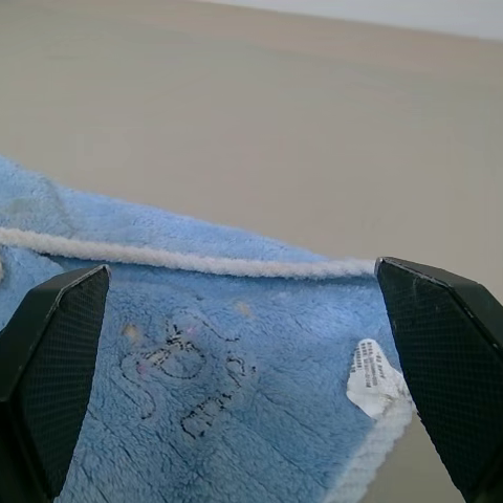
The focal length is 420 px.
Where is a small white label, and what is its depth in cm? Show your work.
Position in the image: (376, 385)
Endpoints: (353, 357), (389, 405)
Size in pixels = sqrt((389 - 353)^2 + (405 - 357)^2) = 60 px
Real size ≈ 1.9 cm
Depth = focal length * real size / size in pixels = 420 * 1.9 / 60 = 13.3 cm
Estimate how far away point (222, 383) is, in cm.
14.2
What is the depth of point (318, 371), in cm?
14.5
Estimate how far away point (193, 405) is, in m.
0.136
